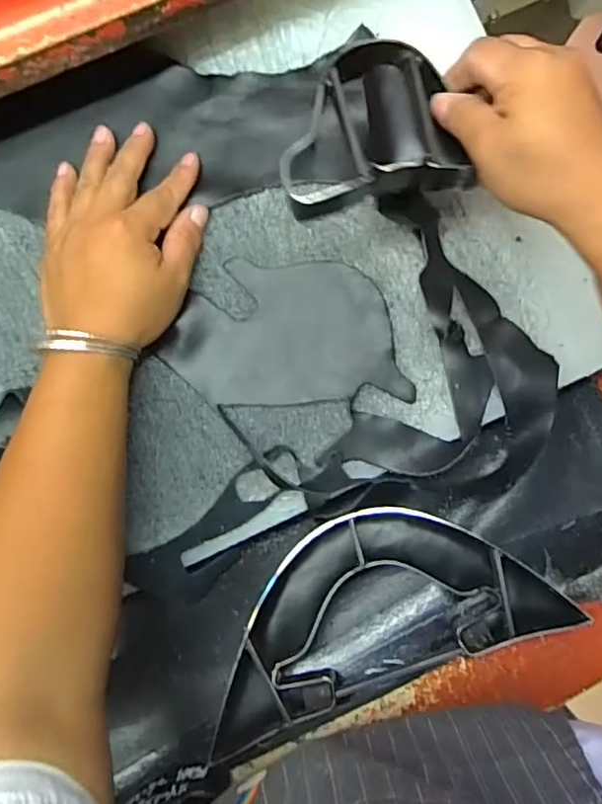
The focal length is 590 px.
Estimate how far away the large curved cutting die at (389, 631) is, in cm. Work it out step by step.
Edges: (209, 764), (587, 614)
Actual size ≈ 29.1 cm
Size in pixels = √((587 - 209)² + (764 - 614)²) = 407 px
Depth = focal length × actual size / size in pixels = 590 × 29.1 / 407 = 42.2 cm
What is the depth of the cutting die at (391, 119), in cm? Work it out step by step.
Edges: (281, 183), (464, 149)
Actual size ≈ 11.3 cm
Size in pixels = √((464 - 281)² + (183 - 149)²) = 186 px
Depth = focal length × actual size / size in pixels = 590 × 11.3 / 186 = 35.8 cm
